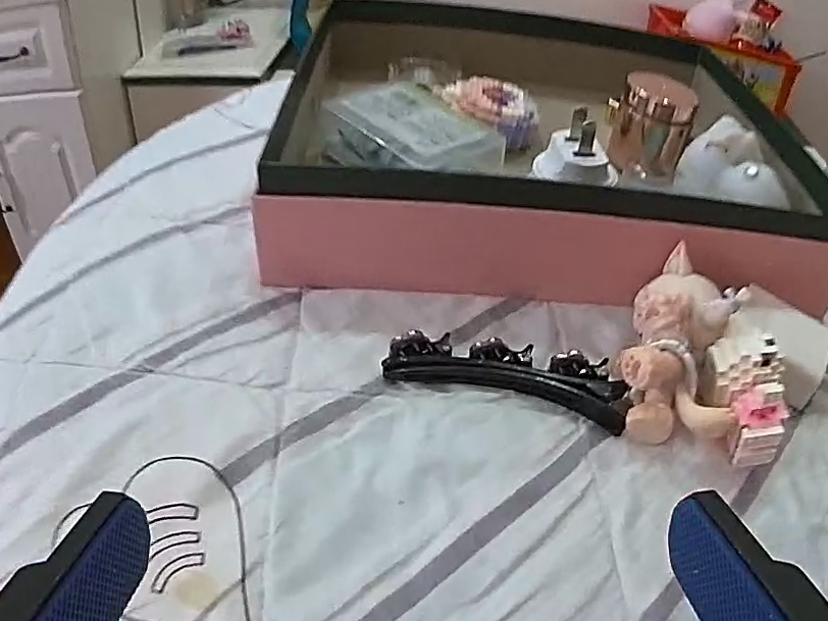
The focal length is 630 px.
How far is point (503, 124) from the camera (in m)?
0.338
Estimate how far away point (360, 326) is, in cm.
25.1
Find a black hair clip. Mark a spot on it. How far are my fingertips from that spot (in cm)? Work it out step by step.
Where the fingertips would meet: at (401, 479), depth ≈ 13.1 cm
Black hair clip: at (573, 382), depth ≈ 22.6 cm
Ahead = object depth - fingertip depth = 22.6 - 13.1 = 9.5 cm
Right of the fingertips ≈ 6.4 cm
Down from the fingertips ≈ -1.0 cm
Total distance = √(ahead² + right² + down²) = √(9.5² + 6.4² + (-1.0)²) = 11.5 cm
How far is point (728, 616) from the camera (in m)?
0.081
